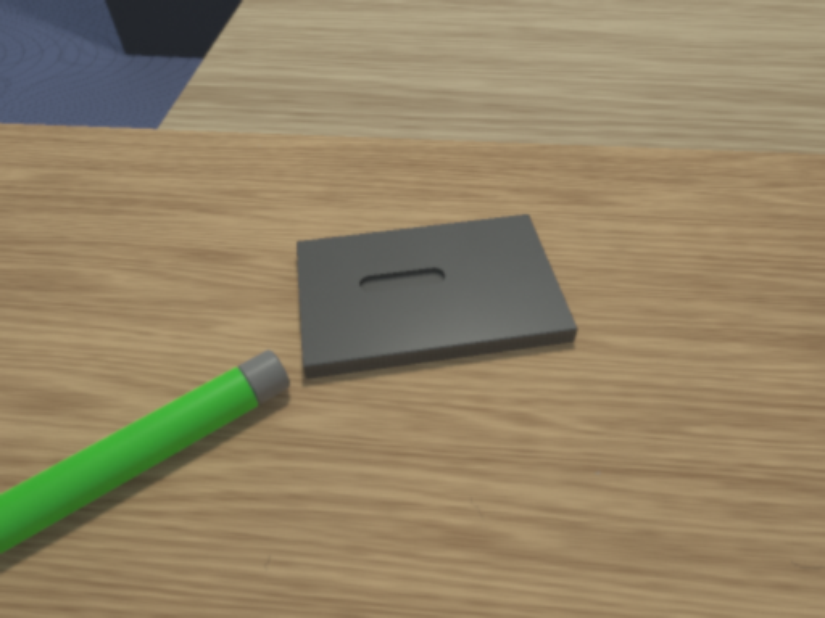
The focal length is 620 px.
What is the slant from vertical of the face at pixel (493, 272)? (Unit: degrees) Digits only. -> 90
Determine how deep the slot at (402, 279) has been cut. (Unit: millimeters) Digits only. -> 3
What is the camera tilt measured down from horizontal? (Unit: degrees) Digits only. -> 49
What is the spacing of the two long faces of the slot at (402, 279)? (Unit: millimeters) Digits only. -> 10
